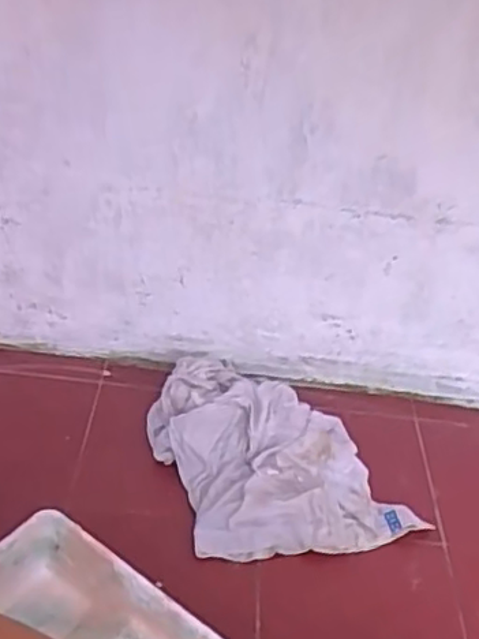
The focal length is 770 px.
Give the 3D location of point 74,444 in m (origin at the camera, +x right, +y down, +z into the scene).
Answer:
(-0.179, 0.136, 0.829)

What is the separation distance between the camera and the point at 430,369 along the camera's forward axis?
965 mm

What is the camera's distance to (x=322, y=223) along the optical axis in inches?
33.85

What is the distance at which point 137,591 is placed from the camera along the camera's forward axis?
63.1cm

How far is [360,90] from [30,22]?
32.8 cm

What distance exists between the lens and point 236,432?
831 mm

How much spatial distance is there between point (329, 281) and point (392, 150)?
164 mm

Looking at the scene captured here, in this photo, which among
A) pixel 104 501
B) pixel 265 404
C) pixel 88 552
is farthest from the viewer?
pixel 265 404

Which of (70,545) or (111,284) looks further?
(111,284)

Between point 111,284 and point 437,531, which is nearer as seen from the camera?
point 437,531

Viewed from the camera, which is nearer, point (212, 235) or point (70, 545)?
point (70, 545)

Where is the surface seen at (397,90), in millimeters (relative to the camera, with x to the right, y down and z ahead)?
(163, -234, 797)

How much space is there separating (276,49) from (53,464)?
47.4 centimetres

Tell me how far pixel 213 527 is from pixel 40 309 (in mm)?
335

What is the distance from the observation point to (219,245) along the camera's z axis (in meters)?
0.869

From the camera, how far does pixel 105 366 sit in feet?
3.075

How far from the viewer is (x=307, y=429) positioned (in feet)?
2.812

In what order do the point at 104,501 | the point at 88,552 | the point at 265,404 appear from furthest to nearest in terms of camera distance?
the point at 265,404 → the point at 104,501 → the point at 88,552

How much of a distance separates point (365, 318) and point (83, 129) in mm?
387

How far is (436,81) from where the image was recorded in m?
0.798

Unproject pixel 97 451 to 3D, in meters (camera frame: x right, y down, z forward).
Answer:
(-0.154, 0.143, 0.829)

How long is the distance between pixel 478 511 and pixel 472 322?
0.753ft

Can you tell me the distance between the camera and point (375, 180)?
0.848 m
